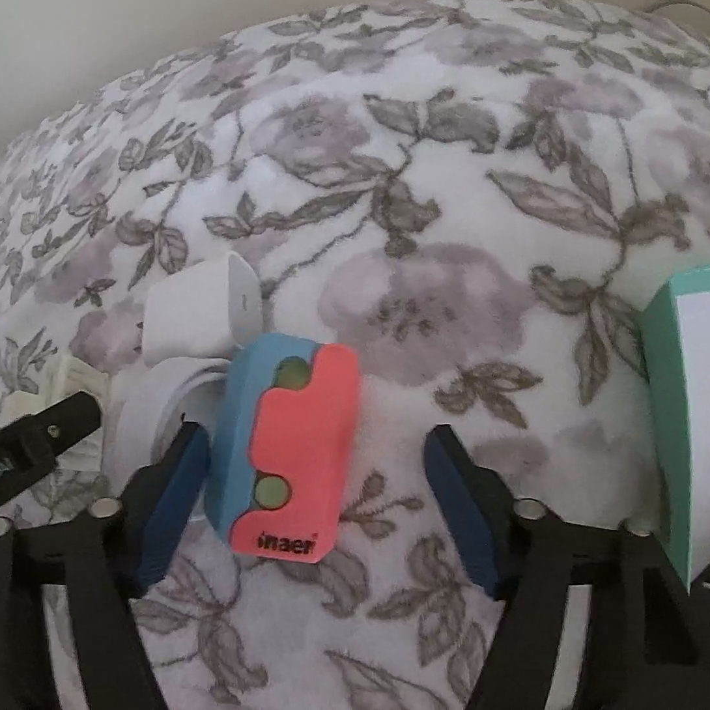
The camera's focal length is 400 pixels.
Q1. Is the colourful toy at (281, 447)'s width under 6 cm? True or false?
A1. true

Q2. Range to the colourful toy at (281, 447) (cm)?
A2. 11.2

